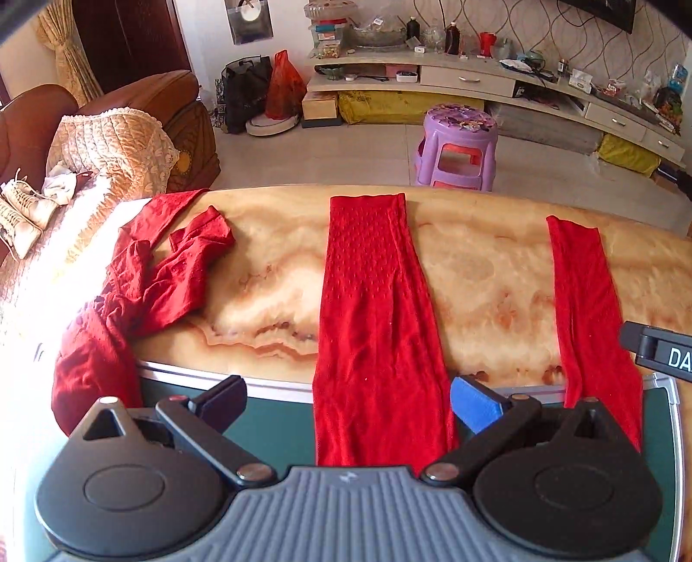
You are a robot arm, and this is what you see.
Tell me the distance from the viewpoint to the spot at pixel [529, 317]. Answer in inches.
It's 12.4 inches away.

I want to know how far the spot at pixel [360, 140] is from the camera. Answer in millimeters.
1401 millimeters, roughly.

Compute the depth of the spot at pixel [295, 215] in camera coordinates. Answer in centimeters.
It's roughly 41.9 centimeters from the lens.

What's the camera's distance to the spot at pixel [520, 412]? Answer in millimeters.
82 millimeters, roughly.

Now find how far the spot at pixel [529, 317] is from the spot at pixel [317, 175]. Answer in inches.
It's about 45.4 inches.

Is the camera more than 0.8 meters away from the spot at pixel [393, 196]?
Nope.

